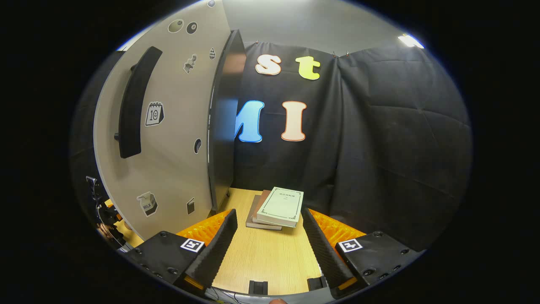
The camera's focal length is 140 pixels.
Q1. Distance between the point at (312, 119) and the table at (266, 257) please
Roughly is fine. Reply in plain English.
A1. About 83 centimeters, straight-line.

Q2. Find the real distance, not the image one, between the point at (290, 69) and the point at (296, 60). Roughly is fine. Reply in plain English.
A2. ~13 centimeters

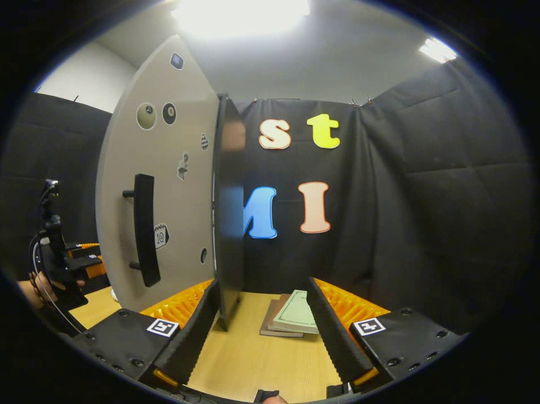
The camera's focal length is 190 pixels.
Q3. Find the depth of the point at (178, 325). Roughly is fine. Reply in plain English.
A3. Maybe 6 centimeters.

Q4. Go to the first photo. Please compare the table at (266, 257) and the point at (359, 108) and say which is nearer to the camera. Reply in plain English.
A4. The table at (266, 257) is in front.

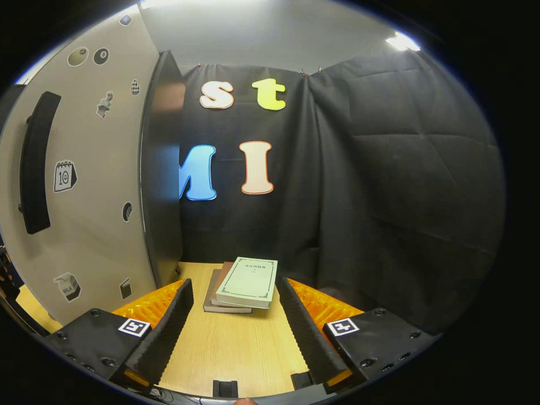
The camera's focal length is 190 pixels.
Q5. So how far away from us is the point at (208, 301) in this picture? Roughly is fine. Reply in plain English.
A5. The camera is 44 centimeters from the point at (208, 301).

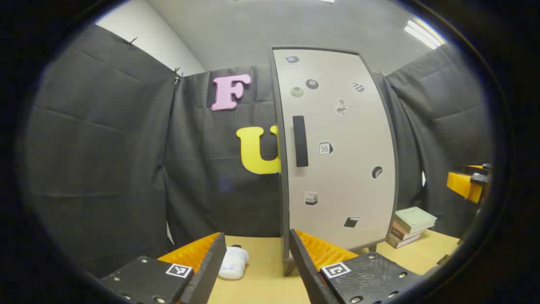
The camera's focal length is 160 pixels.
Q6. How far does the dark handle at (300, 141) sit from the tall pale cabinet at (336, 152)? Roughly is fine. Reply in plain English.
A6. Straight line: 13 centimeters.

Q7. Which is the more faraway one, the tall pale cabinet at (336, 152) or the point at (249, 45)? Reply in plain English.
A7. That would be the point at (249, 45).

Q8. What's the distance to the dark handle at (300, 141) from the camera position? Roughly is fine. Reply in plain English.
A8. About 45 centimeters from the camera.

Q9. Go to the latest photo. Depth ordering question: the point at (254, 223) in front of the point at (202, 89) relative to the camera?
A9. Yes.

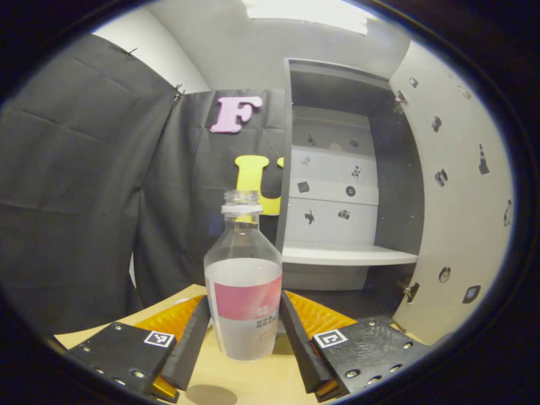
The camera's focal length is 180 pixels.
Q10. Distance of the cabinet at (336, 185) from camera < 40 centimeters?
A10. Yes.

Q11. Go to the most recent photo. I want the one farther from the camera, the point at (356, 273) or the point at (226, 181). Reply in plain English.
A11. The point at (226, 181) is more distant.

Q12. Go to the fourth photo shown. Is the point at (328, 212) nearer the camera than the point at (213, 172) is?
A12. Yes.

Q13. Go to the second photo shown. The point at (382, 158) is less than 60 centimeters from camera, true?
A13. No.

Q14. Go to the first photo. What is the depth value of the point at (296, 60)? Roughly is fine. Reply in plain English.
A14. Depth: 74 centimeters.

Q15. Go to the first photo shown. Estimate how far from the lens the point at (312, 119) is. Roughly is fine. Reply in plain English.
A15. It's about 79 centimeters away.

